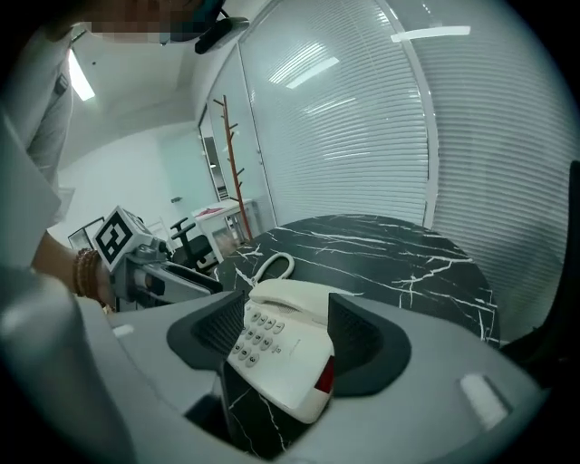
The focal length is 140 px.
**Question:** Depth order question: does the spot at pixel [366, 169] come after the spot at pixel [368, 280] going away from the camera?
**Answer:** yes

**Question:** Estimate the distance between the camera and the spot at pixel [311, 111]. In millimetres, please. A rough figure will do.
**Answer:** 618 mm

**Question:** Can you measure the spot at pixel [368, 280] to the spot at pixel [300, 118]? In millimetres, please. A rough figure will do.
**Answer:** 887 mm

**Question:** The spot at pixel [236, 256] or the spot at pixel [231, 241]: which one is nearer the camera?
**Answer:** the spot at pixel [236, 256]

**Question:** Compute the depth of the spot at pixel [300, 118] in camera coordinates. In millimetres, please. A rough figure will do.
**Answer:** 683 mm

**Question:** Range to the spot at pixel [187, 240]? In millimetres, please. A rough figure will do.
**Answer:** 1120 mm

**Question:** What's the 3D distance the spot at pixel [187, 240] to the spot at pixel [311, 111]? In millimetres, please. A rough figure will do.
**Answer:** 1424 mm

